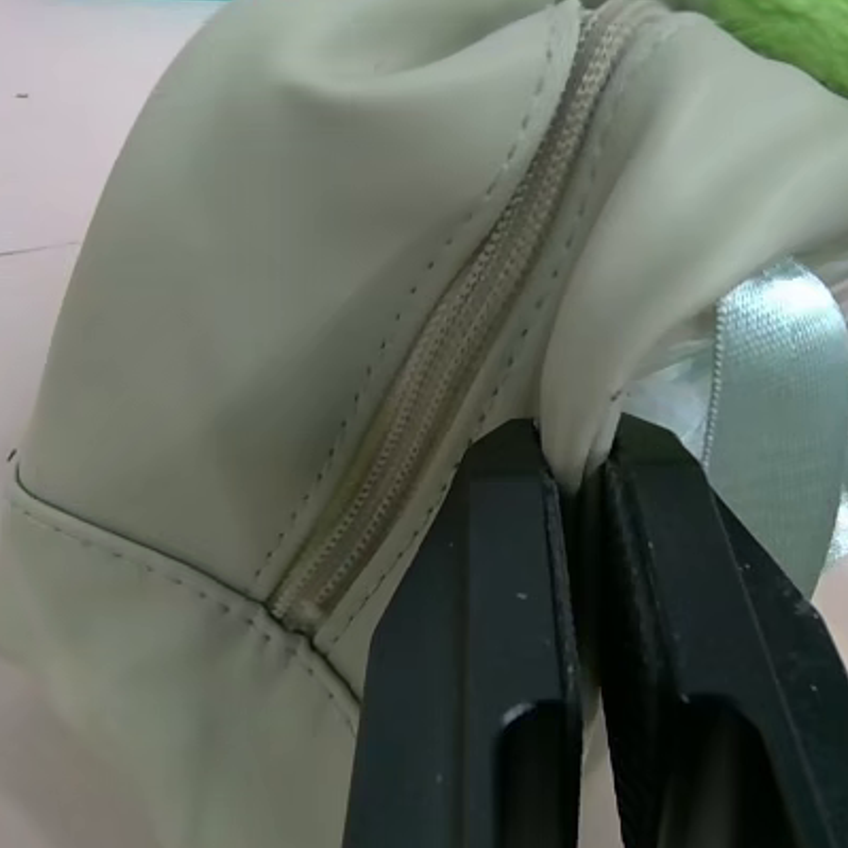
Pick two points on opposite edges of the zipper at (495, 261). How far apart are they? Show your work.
True size ~ 9.1 cm
Edges: (298, 627), (637, 1)
Size in pixels = sqrt((637 - 298)**2 + (627 - 1)**2) = 712 px
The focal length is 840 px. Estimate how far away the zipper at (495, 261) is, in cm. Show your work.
Depth = focal length * true size / size in pixels = 840 * 9.1 / 712 = 10.7 cm
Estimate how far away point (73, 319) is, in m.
0.110
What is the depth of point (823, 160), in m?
0.101
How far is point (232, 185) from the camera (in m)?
0.102
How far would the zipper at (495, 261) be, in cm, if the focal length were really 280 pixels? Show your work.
Depth = focal length * true size / size in pixels = 280 * 9.1 / 712 = 3.6 cm
